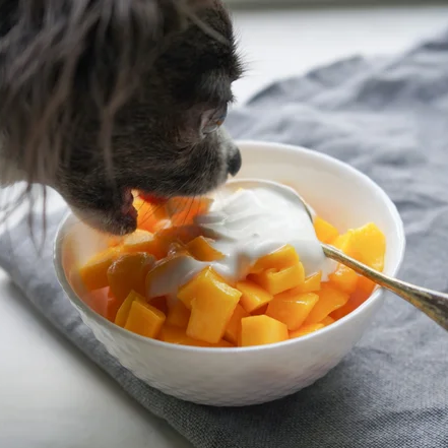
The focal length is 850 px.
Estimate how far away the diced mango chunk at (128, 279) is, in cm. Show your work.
Edges: (123, 254), (123, 300)
True size ≈ 1.9 cm
Apparent size = 300 - 254 = 46 px
Distance from the camera = focal length · true size / apparent size = 850 · 1.9 / 46 = 35.1 cm
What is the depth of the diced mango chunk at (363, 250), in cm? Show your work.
Edges: (370, 222), (370, 267)
True size ≈ 2.0 cm
Apparent size = 267 - 222 = 45 px
Distance from the camera = focal length · true size / apparent size = 850 · 2.0 / 45 = 37.8 cm
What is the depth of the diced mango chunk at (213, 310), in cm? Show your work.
Edges: (219, 276), (189, 337)
True size ≈ 2.6 cm
Apparent size = √((219 - 189)² + (337 - 276)²) = 68 px
Distance from the camera = focal length · true size / apparent size = 850 · 2.6 / 68 = 32.5 cm
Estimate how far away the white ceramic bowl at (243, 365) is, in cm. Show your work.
Edges: (54, 255), (404, 255)
True size ≈ 13.9 cm
Apparent size = 404 - 54 = 350 px
Distance from the camera = focal length · true size / apparent size = 850 · 13.9 / 350 = 33.8 cm
